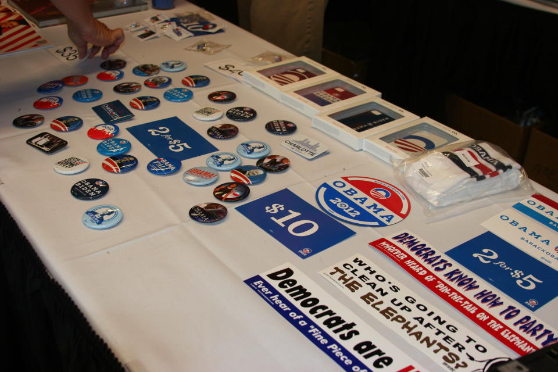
**Question:** Kindly provide the distance between the campaign button near (102, 217) and the spot at (139, 82). Give it in meters.
**Answer:** 0.46 m

**Question:** Kindly provide the distance between the spot at (294, 102) and the cardboard box near (361, 120). Give it in meters.
**Answer:** 0.13 m

**Question:** Kindly provide the distance between the spot at (40, 7) and the spot at (258, 251). Give it in meters.
**Answer:** 1.01 m

**Question:** Distance of the campaign button near (102, 217) from the lens, in meters?
**Answer:** 1.10 m

**Question:** How far is the spot at (294, 102) beyond the spot at (258, 251) as seen from the camera, in meters?
**Answer:** 0.33 m

**Question:** What's the camera's distance to the cardboard box near (361, 120), in meters?
**Answer:** 1.34 m

**Question:** So is the spot at (40, 7) further from the camera than 4 m, would you say? Yes or no?
**Answer:** no

**Question:** What depth does the camera see the spot at (139, 82) at, in meters?
**Answer:** 1.49 m

